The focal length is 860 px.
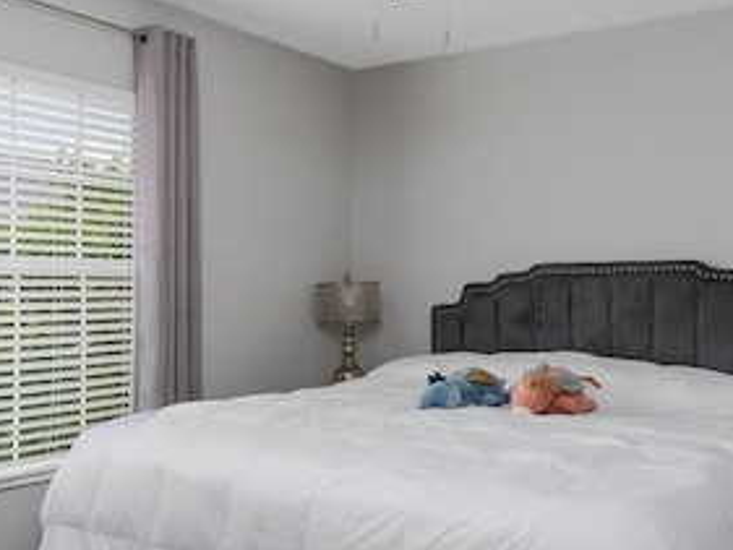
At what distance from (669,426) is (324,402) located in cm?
127

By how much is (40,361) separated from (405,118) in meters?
2.45

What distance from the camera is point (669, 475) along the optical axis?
1983mm

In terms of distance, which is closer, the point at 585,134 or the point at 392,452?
the point at 392,452

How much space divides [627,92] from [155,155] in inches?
88.5

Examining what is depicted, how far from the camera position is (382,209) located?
5113 millimetres

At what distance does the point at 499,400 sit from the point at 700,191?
59.0 inches

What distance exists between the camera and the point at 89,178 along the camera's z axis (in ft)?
12.6

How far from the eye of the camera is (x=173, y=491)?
7.92 ft

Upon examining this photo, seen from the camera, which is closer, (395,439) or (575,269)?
(395,439)

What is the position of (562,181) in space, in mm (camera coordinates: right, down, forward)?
(1016, -478, 4381)

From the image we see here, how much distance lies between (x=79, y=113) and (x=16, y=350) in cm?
103

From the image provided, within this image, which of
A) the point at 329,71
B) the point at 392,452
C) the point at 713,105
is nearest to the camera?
the point at 392,452

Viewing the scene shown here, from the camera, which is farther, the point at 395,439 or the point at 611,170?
the point at 611,170

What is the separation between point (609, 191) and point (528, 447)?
217 cm

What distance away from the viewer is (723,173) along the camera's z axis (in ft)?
12.7

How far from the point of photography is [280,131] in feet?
15.6

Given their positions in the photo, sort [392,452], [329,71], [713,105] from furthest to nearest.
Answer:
[329,71]
[713,105]
[392,452]

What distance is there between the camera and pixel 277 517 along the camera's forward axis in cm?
218

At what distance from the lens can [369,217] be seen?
517 cm

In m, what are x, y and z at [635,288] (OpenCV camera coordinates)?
(1.27, 0.06, 3.95)

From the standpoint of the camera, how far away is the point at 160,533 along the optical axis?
2424 millimetres

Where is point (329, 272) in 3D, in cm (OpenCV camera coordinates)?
(-20, -1, 507)
